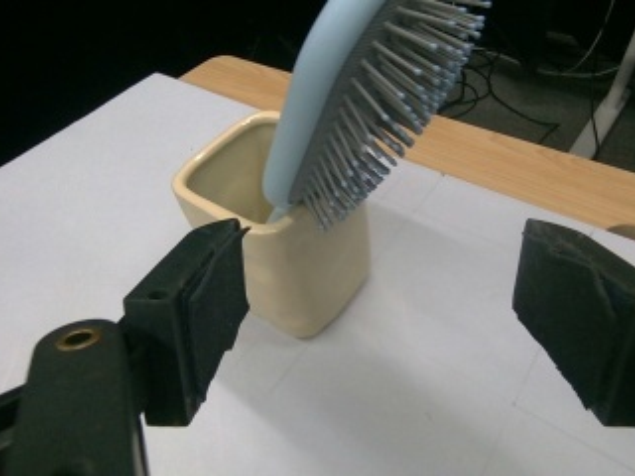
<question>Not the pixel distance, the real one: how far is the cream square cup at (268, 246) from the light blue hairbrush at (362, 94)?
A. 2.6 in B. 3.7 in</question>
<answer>B</answer>
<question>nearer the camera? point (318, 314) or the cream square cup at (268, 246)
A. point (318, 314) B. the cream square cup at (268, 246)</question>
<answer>B</answer>
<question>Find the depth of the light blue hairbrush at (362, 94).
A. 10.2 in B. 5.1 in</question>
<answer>B</answer>
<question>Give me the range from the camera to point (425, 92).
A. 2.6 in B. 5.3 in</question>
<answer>B</answer>
